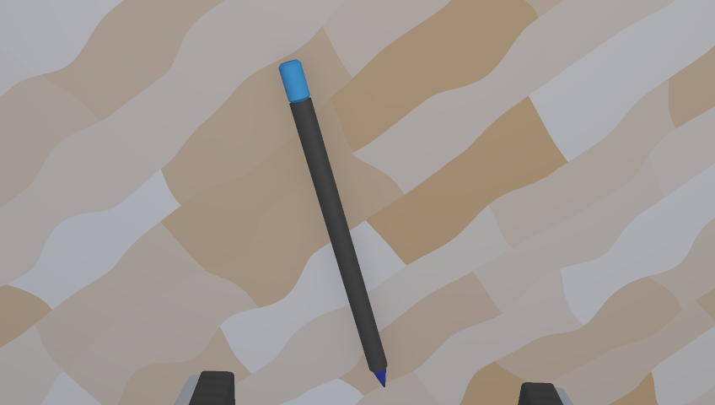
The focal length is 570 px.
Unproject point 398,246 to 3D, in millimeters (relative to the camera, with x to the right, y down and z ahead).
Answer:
(15, 16, 201)

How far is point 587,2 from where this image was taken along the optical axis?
0.584 feet

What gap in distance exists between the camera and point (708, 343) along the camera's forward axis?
8.76 inches

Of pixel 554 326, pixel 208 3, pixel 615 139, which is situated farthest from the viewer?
pixel 554 326

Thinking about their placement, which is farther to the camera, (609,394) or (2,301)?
(609,394)

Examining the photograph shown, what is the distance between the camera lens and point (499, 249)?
0.668ft

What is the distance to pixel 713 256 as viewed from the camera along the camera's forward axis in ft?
0.689

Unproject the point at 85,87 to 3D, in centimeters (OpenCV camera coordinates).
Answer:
(-8.5, -3.6, 17.7)

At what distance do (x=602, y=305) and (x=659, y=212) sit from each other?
4.0 cm

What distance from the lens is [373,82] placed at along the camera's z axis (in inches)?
7.16

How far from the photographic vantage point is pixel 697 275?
0.696 ft

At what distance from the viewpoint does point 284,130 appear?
0.185m

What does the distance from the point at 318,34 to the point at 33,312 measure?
13.9cm

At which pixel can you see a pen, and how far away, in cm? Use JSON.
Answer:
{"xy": [333, 213], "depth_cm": 18.8}

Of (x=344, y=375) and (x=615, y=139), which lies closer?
(x=615, y=139)

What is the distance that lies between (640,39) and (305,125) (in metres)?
0.111

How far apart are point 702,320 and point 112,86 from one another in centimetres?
22.9

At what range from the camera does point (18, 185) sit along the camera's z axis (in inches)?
7.31
